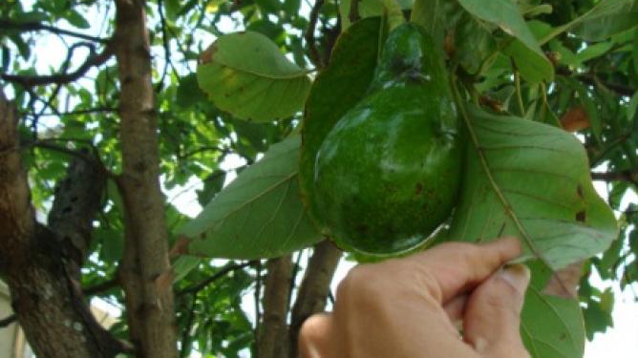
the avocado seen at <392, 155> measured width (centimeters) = 8
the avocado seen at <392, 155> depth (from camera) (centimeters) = 83
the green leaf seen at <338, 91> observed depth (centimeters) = 94
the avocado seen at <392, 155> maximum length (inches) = 5
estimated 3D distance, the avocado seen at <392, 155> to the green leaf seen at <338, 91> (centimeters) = 12
